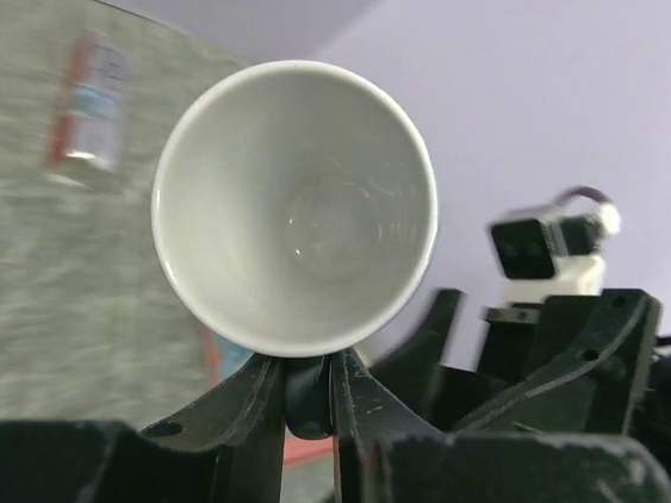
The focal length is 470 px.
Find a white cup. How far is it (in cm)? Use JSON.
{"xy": [297, 203], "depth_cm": 14.2}
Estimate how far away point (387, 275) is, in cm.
12.0
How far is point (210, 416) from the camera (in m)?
0.082
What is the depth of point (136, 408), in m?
0.463
